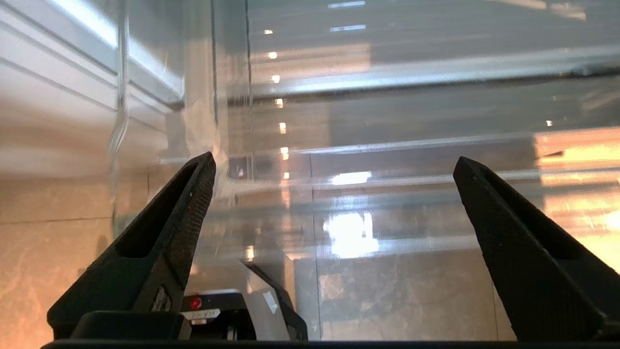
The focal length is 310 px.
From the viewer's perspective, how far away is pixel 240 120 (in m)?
0.362
